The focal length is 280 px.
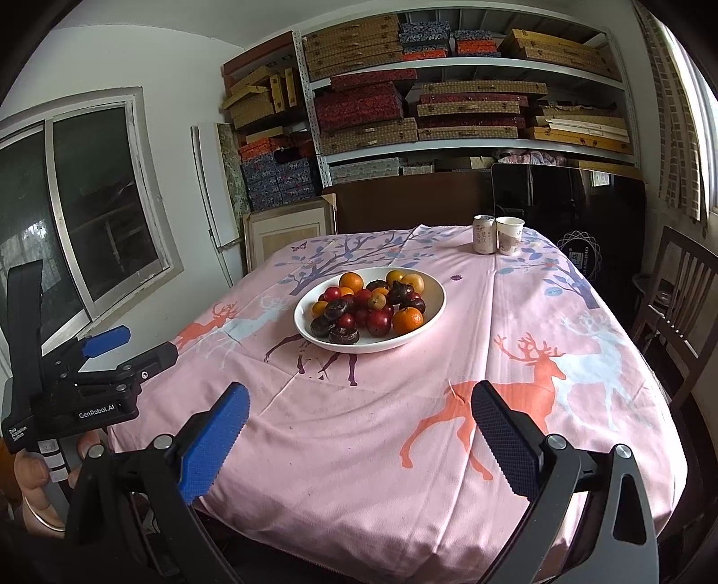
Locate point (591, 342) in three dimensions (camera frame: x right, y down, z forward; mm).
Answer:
(335, 53, 297)

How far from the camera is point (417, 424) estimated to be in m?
0.28

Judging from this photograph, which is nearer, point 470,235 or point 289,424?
point 289,424

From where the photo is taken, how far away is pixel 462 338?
0.39 m

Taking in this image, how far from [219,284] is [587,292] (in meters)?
1.80

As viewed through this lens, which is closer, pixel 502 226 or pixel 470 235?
pixel 502 226

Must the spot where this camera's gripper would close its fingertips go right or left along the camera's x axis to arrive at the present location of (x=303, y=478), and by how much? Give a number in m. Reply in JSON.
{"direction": "left", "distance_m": 0.057}

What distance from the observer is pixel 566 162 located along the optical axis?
107.2 cm

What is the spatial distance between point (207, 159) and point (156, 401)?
5.202 feet

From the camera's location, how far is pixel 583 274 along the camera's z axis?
3.680 feet

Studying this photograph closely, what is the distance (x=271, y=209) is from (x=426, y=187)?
37.24 inches

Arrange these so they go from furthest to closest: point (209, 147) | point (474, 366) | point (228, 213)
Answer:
point (228, 213), point (209, 147), point (474, 366)

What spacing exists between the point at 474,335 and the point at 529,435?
33.9 cm

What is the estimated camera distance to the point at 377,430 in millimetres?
278

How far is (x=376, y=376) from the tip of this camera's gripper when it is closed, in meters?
0.24

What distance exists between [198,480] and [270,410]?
0.29m

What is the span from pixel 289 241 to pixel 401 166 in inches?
31.42

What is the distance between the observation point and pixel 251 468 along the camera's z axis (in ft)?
0.78

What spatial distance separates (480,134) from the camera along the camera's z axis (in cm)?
111.3

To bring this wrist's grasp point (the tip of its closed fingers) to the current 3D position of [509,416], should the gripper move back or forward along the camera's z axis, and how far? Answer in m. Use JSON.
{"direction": "back", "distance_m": 0.051}

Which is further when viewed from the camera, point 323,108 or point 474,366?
point 323,108

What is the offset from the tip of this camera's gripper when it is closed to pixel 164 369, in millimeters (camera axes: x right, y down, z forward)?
(-146, 10, 31)

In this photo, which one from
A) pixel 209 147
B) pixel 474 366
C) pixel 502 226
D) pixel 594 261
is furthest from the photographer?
pixel 209 147

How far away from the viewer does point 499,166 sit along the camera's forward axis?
42.83 inches

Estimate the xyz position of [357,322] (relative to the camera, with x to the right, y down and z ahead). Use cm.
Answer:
(-0.6, 2.6, 44.1)

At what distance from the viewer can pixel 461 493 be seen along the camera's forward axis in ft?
0.62

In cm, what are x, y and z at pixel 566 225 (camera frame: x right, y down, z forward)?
(103.2, -40.9, 107.1)
